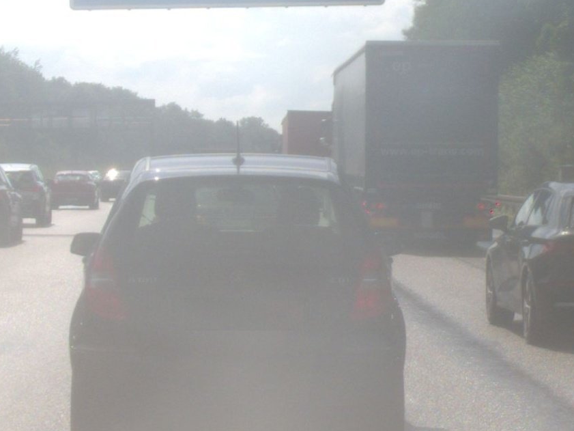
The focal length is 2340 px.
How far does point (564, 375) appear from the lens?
57.2ft

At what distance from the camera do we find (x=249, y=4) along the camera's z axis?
195 feet

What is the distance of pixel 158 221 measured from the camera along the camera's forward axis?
38.2ft

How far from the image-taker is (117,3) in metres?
59.4

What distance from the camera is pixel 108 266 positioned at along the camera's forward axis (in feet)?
38.6

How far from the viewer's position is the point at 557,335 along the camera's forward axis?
19811mm

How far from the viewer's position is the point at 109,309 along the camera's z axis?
11695 millimetres

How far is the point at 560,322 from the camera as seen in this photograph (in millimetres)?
19593

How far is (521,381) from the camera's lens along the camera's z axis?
16628 millimetres
